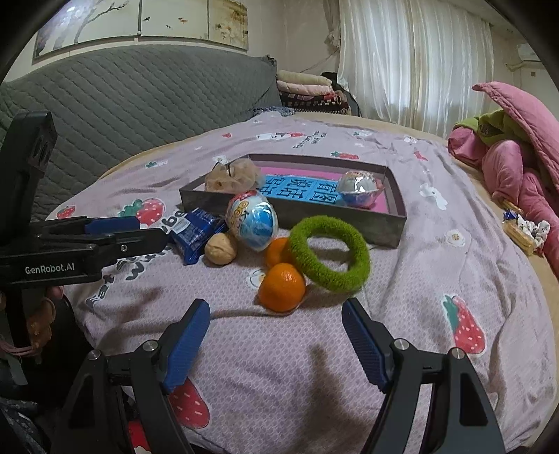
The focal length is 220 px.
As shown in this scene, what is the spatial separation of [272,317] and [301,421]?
8.3 centimetres

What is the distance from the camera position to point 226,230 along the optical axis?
0.792ft

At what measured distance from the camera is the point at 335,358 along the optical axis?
127 millimetres

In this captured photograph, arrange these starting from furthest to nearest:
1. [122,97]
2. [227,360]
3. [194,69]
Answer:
[194,69], [122,97], [227,360]

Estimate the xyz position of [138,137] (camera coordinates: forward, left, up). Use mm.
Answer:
(642, 554, 426)

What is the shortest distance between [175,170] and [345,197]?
402 mm

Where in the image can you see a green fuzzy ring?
(330,258)

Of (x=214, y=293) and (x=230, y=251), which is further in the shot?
(x=230, y=251)

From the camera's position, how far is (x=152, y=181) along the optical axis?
1.368ft

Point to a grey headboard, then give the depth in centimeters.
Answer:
(139,97), 58.3 centimeters

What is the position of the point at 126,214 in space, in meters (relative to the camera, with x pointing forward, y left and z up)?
(0.304, 0.262, 0.052)

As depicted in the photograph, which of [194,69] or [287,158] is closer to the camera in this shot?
[287,158]

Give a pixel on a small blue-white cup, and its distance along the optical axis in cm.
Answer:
(360,186), 23.4 cm

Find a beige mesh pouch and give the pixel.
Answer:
(232, 178)

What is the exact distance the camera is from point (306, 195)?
313 mm

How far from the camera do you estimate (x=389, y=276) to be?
0.181 metres

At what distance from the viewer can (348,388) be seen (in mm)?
108

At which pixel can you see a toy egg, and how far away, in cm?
(253, 221), 19.4 cm

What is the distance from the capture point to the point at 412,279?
6.61 inches

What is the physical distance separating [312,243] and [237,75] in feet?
4.775

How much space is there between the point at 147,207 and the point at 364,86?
2.798 meters

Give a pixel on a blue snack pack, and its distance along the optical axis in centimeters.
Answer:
(196, 232), 22.0 centimeters

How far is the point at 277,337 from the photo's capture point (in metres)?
0.144
